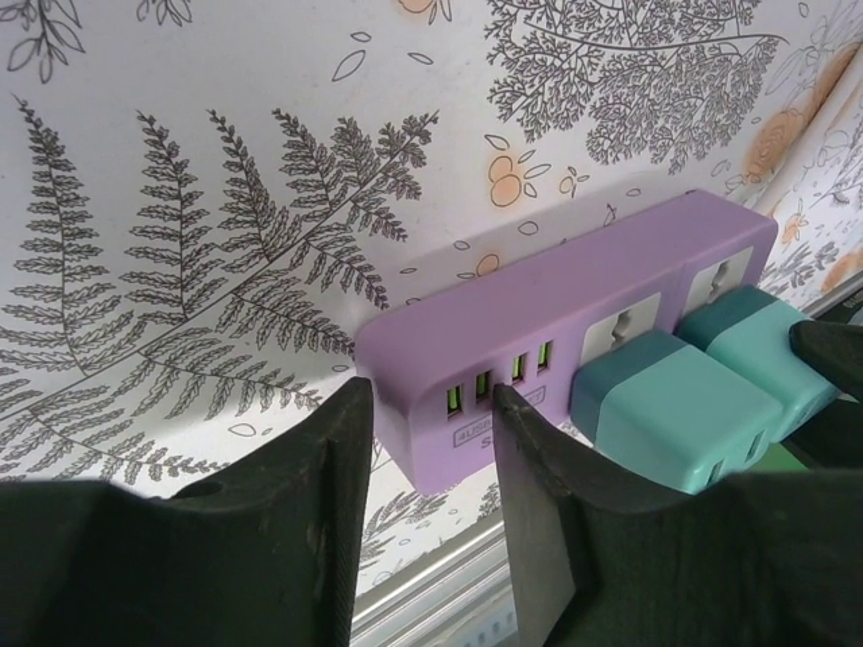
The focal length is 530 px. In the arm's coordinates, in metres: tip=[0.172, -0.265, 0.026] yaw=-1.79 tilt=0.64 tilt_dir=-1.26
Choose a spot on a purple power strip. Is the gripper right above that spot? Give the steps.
Purple power strip: at (429, 347)
Where the gripper would land: (430, 391)
Gap right in the picture: about 0.000 m
Gap up in the picture: about 0.015 m
Picture right, in the arm's axes = (cos(yaw), sin(yaw)) = (cos(-1.79), sin(-1.79)) = (-0.217, -0.976)
Picture up, in the arm's axes = (-sin(yaw), cos(yaw)) = (0.976, -0.217)
Move = gap right * picture right + gap up * picture up = 0.000 * (-0.217, -0.976) + 0.015 * (0.976, -0.217) = (0.015, -0.003) m
New position = tip + move = (0.172, -0.265) + (0.015, -0.003) = (0.187, -0.268) m
Length of the move = sqrt(0.015^2 + (-0.003)^2) = 0.015 m
Lined up (within 0.02 m)? 0.015 < 0.02, so yes
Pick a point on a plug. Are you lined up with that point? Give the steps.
Plug: at (745, 326)
Where the gripper would land: (430, 391)
Gap right in the picture: about 0.110 m
Gap up in the picture: about -0.002 m
Picture right, in the arm's axes = (cos(yaw), sin(yaw)) = (cos(-1.79), sin(-1.79)) = (-0.217, -0.976)
Picture up, in the arm's axes = (-sin(yaw), cos(yaw)) = (0.976, -0.217)
Move = gap right * picture right + gap up * picture up = 0.110 * (-0.217, -0.976) + (-0.002) * (0.976, -0.217) = (-0.026, -0.107) m
New position = tip + move = (0.172, -0.265) + (-0.026, -0.107) = (0.146, -0.372) m
Length of the move = sqrt((-0.026)^2 + (-0.107)^2) = 0.110 m
Lined up (within 0.02 m)? 0.110 >= 0.02, so no
